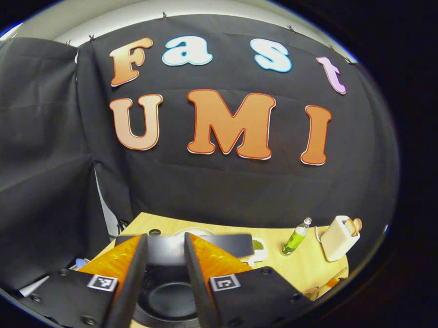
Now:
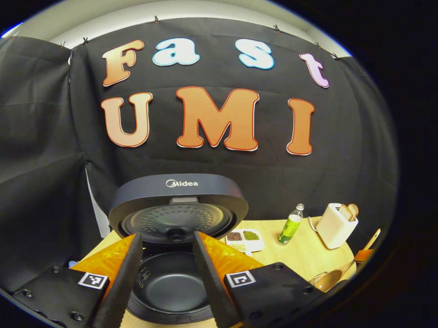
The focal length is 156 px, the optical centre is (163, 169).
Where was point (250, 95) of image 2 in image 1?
[266, 100]
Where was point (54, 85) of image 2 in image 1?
[61, 84]
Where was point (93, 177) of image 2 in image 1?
[102, 177]
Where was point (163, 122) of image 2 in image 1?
[173, 126]
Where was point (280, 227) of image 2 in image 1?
[286, 238]
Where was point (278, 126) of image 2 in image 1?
[293, 135]
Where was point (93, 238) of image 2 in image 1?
[102, 239]
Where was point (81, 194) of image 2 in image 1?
[90, 195]
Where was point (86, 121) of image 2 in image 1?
[95, 122]
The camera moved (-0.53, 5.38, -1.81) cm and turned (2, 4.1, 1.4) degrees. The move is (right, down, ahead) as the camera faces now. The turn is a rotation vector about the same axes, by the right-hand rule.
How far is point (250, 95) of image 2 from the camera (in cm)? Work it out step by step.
In image 1: (266, 100)
Lens distortion: too large to triangulate
Depth ≈ 52.2 cm
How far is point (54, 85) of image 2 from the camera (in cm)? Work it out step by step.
In image 1: (61, 84)
Lens distortion: too large to triangulate
Depth ≈ 67.9 cm
